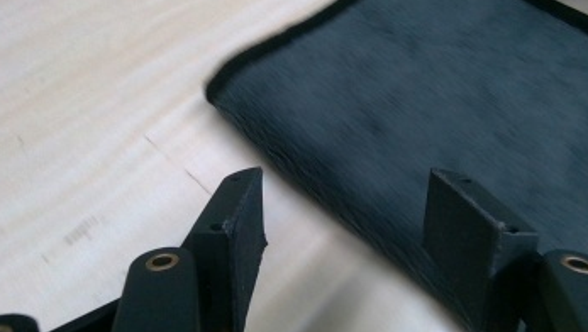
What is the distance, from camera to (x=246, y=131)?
0.521 feet

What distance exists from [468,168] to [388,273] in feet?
0.18

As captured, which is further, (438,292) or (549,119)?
(549,119)

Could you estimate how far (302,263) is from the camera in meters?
0.14

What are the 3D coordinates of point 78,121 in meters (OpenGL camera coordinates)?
(-0.095, 0.020, -0.168)

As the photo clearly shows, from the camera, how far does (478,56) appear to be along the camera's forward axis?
18.4 centimetres

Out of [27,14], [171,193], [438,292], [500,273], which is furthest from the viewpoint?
[27,14]

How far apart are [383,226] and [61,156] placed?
5.31 inches

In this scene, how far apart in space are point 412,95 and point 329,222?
0.07 meters

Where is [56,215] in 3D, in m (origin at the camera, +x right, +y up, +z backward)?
(-0.091, -0.019, -0.145)

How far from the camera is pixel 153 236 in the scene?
14.1cm

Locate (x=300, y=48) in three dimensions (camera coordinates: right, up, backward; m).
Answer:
(0.003, 0.056, -0.176)

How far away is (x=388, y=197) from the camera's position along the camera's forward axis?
0.14 metres

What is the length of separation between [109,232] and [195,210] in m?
0.03

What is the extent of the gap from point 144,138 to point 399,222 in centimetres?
11.2

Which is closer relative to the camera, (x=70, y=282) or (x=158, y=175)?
(x=70, y=282)

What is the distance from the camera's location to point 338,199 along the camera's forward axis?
14.1 centimetres

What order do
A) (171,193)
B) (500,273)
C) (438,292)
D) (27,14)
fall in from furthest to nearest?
1. (27,14)
2. (171,193)
3. (438,292)
4. (500,273)

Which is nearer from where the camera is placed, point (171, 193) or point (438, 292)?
point (438, 292)

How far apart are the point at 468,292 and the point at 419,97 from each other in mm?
110

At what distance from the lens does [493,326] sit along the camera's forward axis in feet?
0.24

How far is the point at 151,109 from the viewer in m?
0.17

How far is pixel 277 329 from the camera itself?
0.12 m
